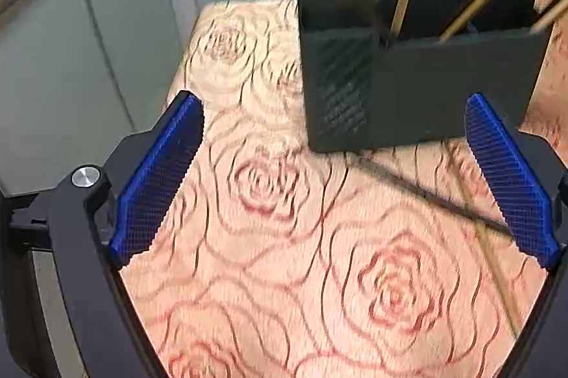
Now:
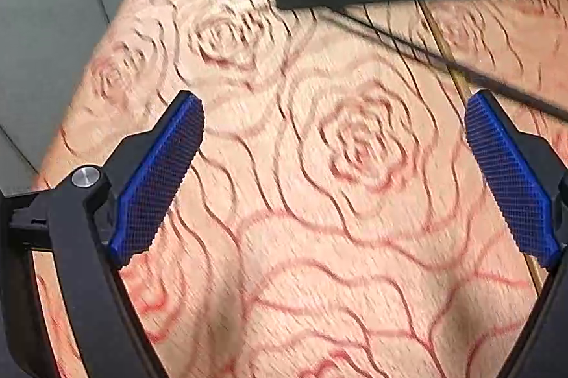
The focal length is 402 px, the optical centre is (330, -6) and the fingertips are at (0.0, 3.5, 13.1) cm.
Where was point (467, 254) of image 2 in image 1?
[483, 377]
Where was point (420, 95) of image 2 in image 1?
[444, 242]
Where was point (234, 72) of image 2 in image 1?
[275, 222]
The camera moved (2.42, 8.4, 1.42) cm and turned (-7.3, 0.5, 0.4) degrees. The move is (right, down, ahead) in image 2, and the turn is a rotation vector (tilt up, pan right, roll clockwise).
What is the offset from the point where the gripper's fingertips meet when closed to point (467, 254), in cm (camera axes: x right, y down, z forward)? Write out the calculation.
Match in image 1: (483, 377)
Lens distortion: too large to triangulate
Estimated depth ≈ 15.8 cm
Right of the camera ≈ 6.7 cm
Down from the camera ≈ 12.8 cm
From the fingertips = (right, down, depth) - fingertips = (6.7, 12.8, 15.8) - (0.0, 3.5, 13.1) = (6.7, 9.3, 2.7) cm
Is that point where the fingertips would close? no
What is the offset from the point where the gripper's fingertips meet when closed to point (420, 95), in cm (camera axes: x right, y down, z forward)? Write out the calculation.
Match in image 1: (444, 242)
Lens distortion: too large to triangulate
Estimated depth ≈ 25.1 cm
Right of the camera ≈ 5.8 cm
Down from the camera ≈ 6.6 cm
From the fingertips = (right, down, depth) - fingertips = (5.8, 6.6, 25.1) - (0.0, 3.5, 13.1) = (5.8, 3.1, 12.0) cm
Is that point where the fingertips would close? no
